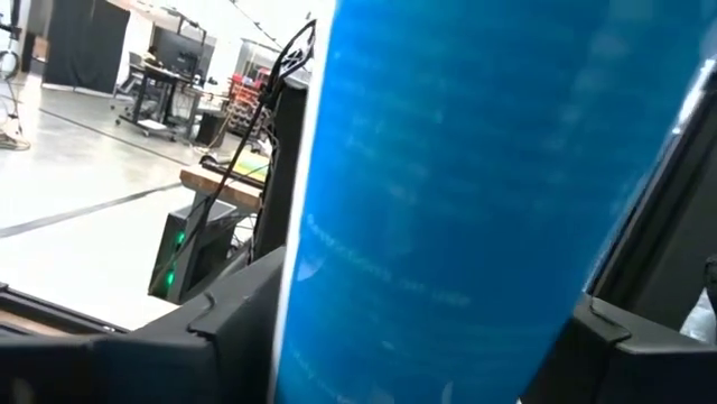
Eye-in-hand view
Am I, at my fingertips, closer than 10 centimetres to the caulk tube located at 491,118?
Yes
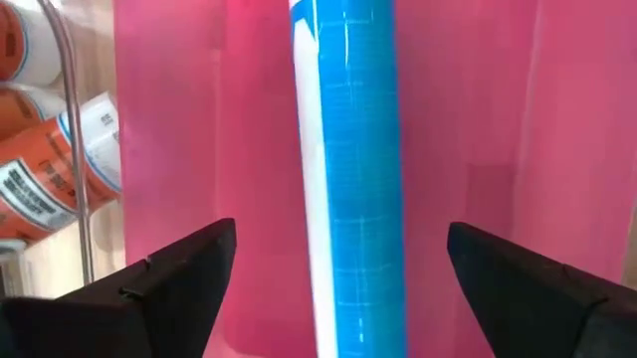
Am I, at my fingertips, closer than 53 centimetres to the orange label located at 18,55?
Yes
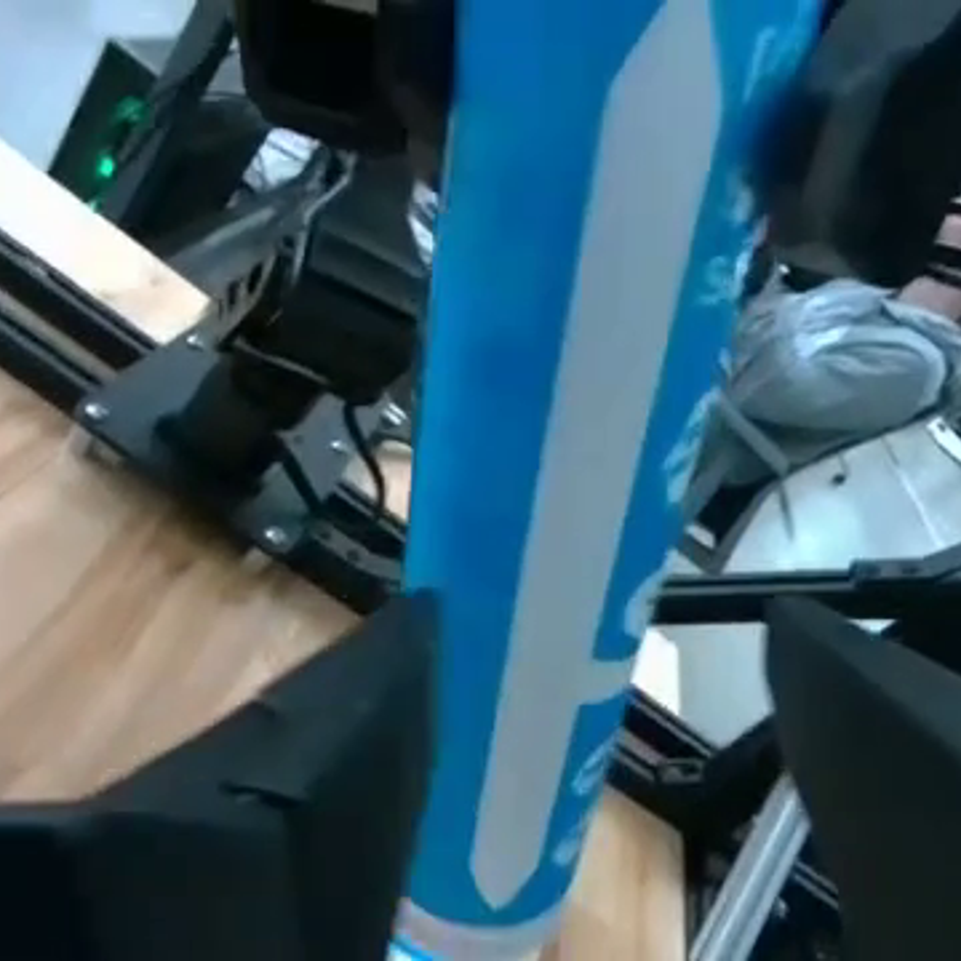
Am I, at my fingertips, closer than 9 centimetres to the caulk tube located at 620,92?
Yes
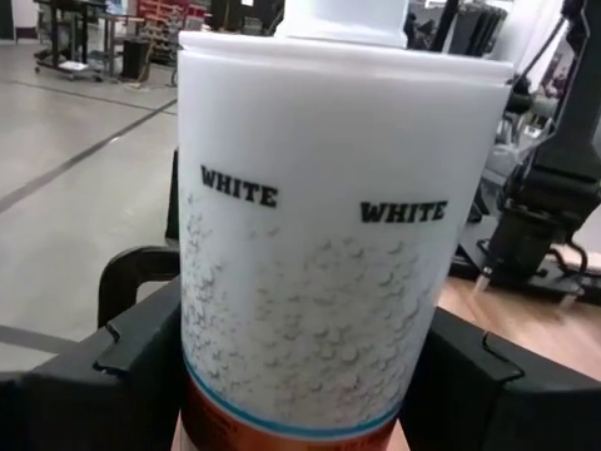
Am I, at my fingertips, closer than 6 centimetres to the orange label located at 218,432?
Yes
